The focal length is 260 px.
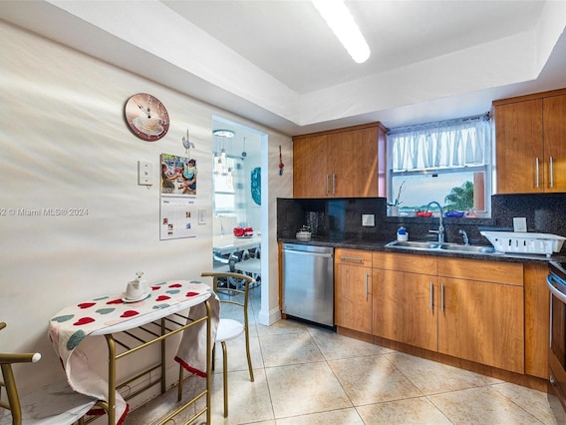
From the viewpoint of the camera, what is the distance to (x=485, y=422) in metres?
1.57

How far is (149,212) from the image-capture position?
1.76 m

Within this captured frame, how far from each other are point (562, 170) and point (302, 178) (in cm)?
216

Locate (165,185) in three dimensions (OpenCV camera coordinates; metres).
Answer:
(-0.82, -0.19, 1.84)

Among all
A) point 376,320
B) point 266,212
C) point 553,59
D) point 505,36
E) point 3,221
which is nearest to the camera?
point 3,221

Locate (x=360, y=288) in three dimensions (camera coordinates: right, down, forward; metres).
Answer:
(0.72, 0.72, 2.50)

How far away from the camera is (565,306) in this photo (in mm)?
1434

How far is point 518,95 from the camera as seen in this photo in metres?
2.03

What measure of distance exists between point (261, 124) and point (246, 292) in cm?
174

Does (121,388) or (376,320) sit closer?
(121,388)

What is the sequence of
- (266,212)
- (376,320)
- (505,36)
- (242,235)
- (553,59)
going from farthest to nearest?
(242,235)
(266,212)
(376,320)
(505,36)
(553,59)

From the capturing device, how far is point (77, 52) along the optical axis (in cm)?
143

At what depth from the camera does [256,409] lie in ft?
5.43

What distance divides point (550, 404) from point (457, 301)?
71 centimetres

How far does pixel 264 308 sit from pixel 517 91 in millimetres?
2909

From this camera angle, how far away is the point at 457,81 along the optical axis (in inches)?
79.6

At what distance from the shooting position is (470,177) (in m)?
2.62

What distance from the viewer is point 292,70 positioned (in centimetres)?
230

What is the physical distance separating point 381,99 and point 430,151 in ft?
2.83

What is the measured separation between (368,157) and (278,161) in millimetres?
966

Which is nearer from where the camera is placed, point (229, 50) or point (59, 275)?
point (59, 275)

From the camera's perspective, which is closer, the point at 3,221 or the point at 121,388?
the point at 3,221

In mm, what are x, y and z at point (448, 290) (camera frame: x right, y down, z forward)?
(1299, 614, 2093)
